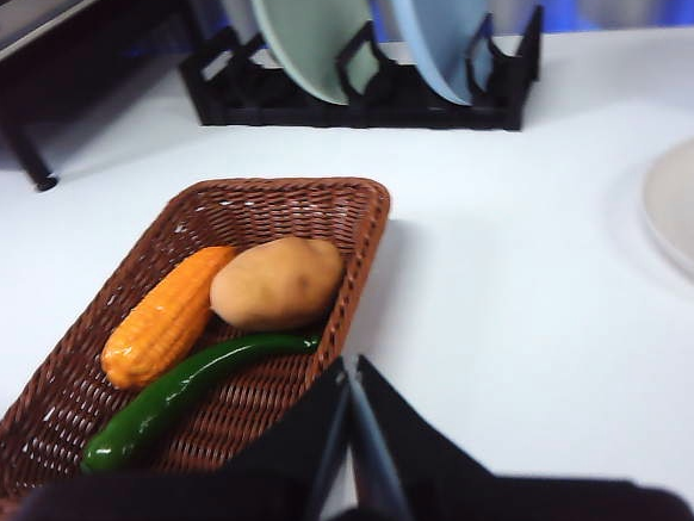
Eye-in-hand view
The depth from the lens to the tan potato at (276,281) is 349 millimetres.
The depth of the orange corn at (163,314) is 368 millimetres.
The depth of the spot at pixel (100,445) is 307 millimetres.
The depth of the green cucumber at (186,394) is 342 millimetres.
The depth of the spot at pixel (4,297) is 521 millimetres.
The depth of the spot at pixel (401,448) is 86 millimetres.
